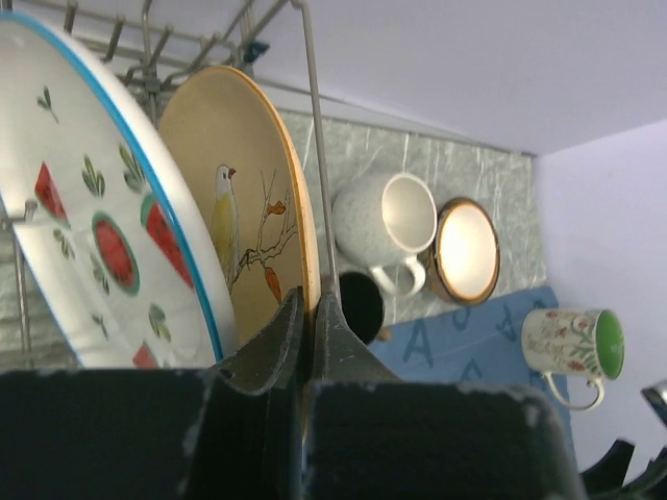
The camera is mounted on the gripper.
The distance between the lens and the brown-rimmed bowl located at (465, 250) is fifty centimetres.
The estimated depth of the dark mug located at (362, 304) from the camera is thirty-seven centimetres.
A string stretched from the surface at (339, 452) to the white watermelon plate located at (94, 229) would measure twenty-one centimetres.
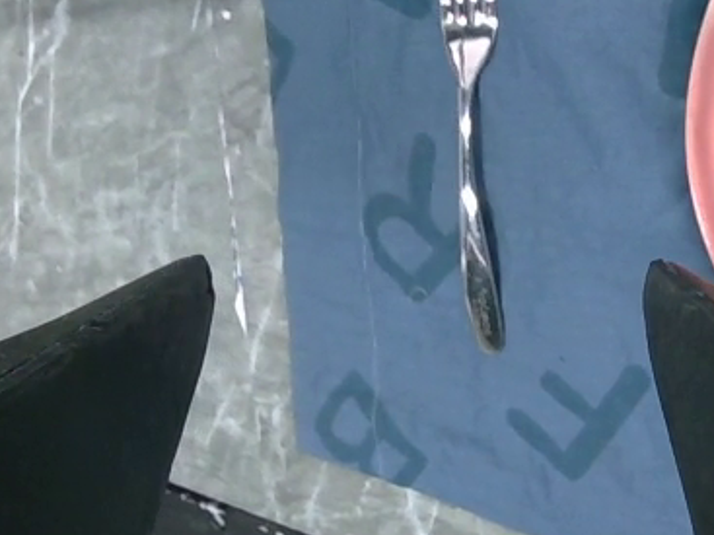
The distance between the lens and the fork located at (465, 141) is twenty-eight centimetres.
The estimated depth of the surface at (623, 213) from the camera is twenty-five centimetres.
A string stretched from the surface at (384, 166) to the fork located at (465, 141) would measure four centimetres.
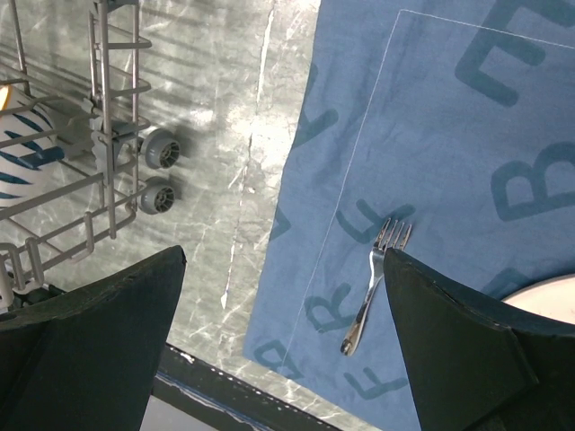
The distance between the lens and the metal fork located at (375, 283) is thirty centimetres.
The estimated depth of the surface at (180, 394) from the camera is forty-eight centimetres.
A string stretched from the metal fork located at (375, 283) to the surface at (389, 213) would measure seven centimetres.
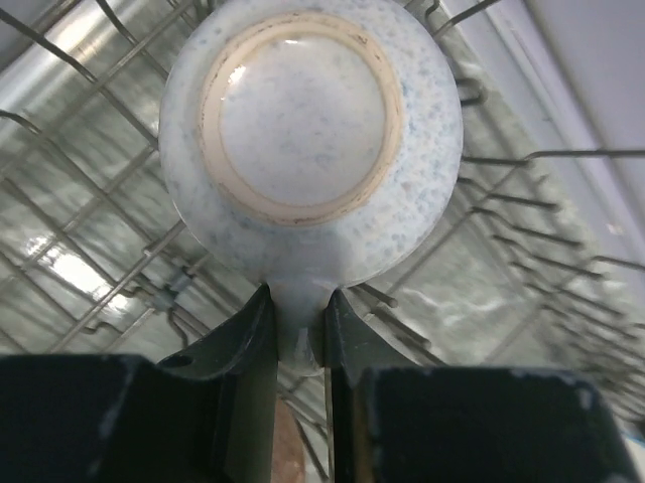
The distance between the lens and the white speckled mug located at (311, 120) is eleven centimetres.
The estimated depth of the dish rack located at (90, 252) from the camera is twenty-five centimetres.
A string stretched from the surface at (266, 384) to the white speckled mug located at (311, 120) would measure seven centimetres.
